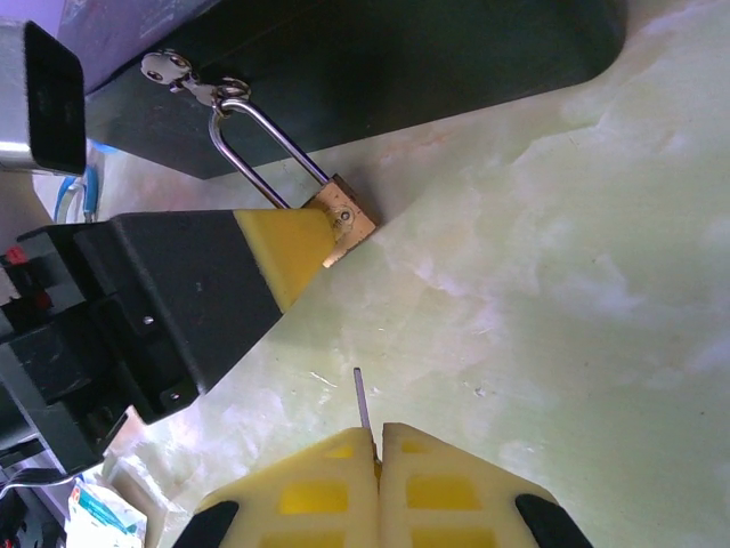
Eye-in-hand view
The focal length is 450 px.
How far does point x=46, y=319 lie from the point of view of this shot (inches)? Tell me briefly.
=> Estimated at 4.7 inches.
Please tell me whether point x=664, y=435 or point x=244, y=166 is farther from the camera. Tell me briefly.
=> point x=244, y=166
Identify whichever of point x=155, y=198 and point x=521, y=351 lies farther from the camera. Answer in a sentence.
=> That's point x=155, y=198.
